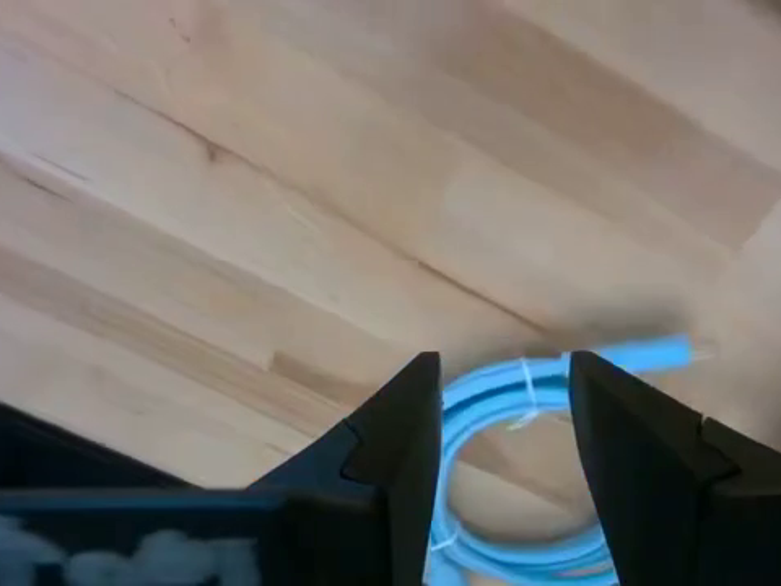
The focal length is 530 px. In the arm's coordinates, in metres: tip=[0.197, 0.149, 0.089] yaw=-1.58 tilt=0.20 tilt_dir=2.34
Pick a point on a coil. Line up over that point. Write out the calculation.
Coil: pixel (510, 427)
Spot straight below the gripper: (536, 204)
Gap right in the image ~ -0.006 m
Gap up in the image ~ -0.114 m
Image right, in the arm's axes = (cos(yaw), sin(yaw)) = (cos(-1.58), sin(-1.58)) = (-0.009, -1.000)
Image up, in the arm's axes = (-sin(yaw), cos(yaw)) = (1.000, -0.009)
Move = gap right * image right + gap up * image up = -0.006 * (-0.009, -1.000) + (-0.114) * (1.000, -0.009) = (-0.114, 0.007) m
New position = tip + move = (0.197, 0.149) + (-0.114, 0.007) = (0.083, 0.156) m
Distance to move = sqrt((-0.114)**2 + 0.007**2) = 0.114 m
Lined up to begin with (within 0.02 m)? 0.114 >= 0.02, so no
